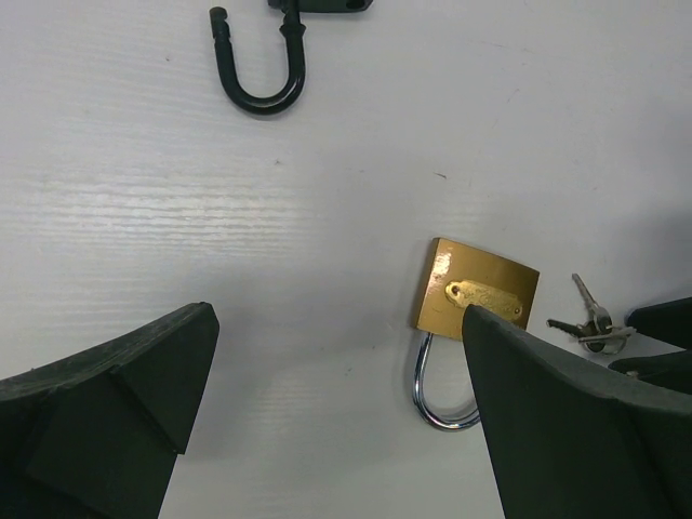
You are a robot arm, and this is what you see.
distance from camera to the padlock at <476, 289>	22.5 cm
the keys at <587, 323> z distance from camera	26.2 cm
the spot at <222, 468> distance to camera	20.6 cm
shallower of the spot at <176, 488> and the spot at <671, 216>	the spot at <176, 488>
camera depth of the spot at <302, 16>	21.6 cm
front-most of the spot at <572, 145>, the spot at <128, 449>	the spot at <128, 449>
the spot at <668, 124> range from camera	28.2 cm
